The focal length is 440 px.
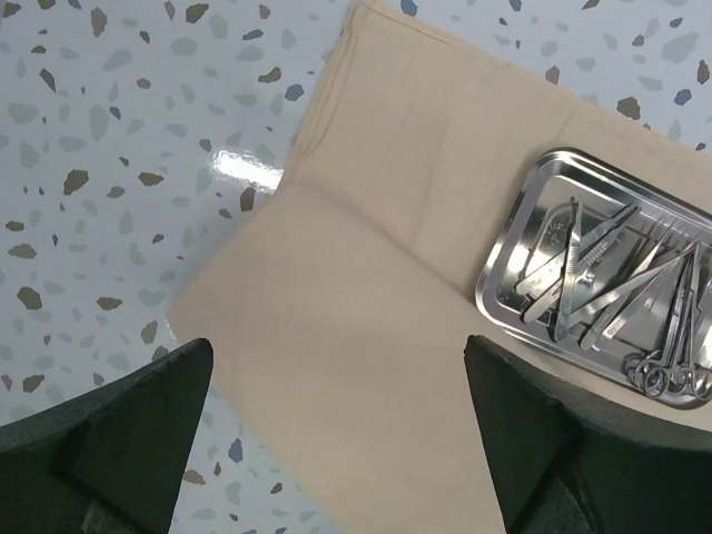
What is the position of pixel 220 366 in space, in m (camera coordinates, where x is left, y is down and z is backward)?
(0.119, 0.080, -0.362)

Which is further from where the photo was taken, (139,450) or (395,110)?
(395,110)

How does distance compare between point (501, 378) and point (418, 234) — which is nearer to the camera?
point (501, 378)

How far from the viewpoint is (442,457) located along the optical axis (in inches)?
14.72

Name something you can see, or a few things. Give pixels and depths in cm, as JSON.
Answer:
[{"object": "steel tray", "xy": [525, 228], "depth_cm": 36.4}]

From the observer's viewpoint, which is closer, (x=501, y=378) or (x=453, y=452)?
(x=501, y=378)

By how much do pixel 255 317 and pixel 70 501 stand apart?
0.936ft

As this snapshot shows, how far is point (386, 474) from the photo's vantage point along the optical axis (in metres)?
0.374

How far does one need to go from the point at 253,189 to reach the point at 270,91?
0.258 ft

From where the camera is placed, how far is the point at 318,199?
0.354 metres

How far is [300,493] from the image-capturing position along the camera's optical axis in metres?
0.380

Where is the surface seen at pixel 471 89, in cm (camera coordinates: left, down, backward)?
(-8.8, -14.8, -35.2)

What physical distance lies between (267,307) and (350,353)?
0.079 m

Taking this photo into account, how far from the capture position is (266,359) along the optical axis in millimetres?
361

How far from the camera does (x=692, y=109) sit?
0.364 meters

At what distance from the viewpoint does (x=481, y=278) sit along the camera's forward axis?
366mm

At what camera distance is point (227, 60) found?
0.339 meters

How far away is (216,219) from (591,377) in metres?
0.352
